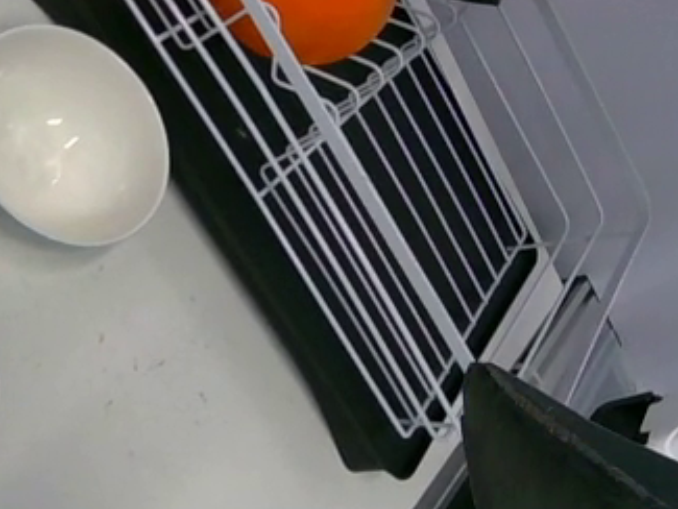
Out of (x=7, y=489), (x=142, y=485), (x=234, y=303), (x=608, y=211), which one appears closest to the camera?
(x=7, y=489)

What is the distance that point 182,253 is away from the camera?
0.52 meters

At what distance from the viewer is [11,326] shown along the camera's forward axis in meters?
0.42

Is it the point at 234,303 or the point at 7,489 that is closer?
the point at 7,489

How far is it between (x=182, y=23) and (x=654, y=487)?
407 millimetres

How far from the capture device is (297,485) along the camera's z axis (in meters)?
0.54

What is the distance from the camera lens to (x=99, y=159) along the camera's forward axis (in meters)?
0.45

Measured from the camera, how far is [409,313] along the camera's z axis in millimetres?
581

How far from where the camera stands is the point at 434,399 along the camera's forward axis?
1.903 ft

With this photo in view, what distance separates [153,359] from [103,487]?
81mm

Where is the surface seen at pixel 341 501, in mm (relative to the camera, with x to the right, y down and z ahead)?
(1, 173, 569)

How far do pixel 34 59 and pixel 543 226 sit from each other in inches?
23.36

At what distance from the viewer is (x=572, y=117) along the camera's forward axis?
0.84m

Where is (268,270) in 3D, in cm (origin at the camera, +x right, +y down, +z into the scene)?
(-4.5, 1.0, 50.7)

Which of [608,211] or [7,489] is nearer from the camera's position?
[7,489]

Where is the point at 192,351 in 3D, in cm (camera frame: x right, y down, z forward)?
(-9.2, 6.1, 50.4)

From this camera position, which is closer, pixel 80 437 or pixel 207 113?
pixel 80 437

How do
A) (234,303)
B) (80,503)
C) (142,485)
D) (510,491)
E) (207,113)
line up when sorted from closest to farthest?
(510,491), (80,503), (142,485), (207,113), (234,303)

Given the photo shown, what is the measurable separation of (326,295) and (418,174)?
0.507 ft

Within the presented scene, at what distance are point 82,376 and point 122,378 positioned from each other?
1.03 inches

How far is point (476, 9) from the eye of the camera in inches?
32.25

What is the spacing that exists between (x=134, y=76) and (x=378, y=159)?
0.21 metres

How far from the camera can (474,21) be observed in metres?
0.83
